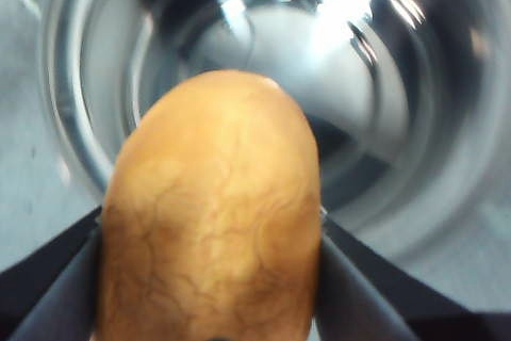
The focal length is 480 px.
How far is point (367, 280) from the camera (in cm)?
9.2
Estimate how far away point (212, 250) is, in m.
0.092
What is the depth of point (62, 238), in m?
0.107
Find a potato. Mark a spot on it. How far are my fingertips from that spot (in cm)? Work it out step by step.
Where the fingertips would meet: pixel (212, 218), depth ≈ 13.4 cm
Potato: pixel (212, 204), depth ≈ 9.3 cm
Forward = object depth − fingertip depth = 9.3 − 13.4 = -4.1 cm
Right of the fingertips ≈ 0.0 cm
Down from the fingertips ≈ -1.1 cm
Straight-line distance = √(forward² + right² + down²) = √((-4.1)² + 0.0² + (-1.1)²) = 4.2 cm
